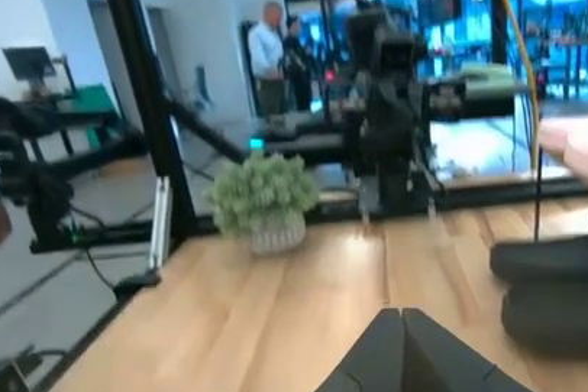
**What's the biggest dimension of the small green plant? In m, please.**
0.143 m

**Tell me if the small green plant is wider than 0.06 m.**
yes

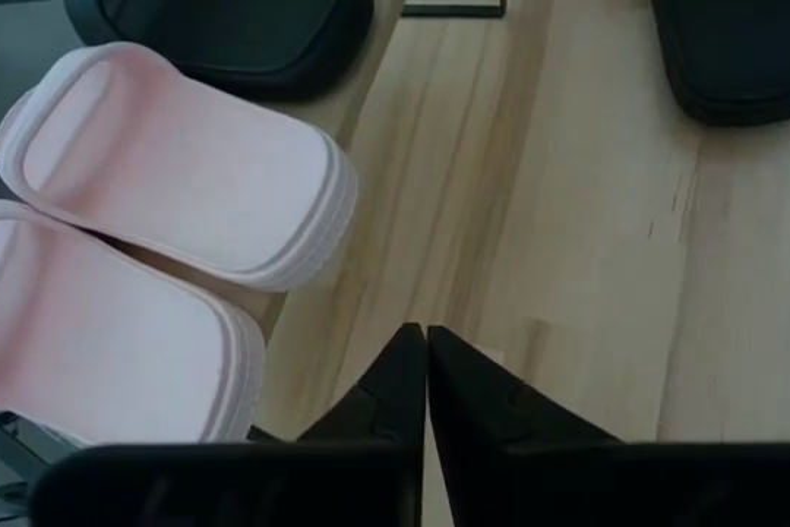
**Tell me if the pink slide seen at (147, 158) is wider than 0.2 m.**
no

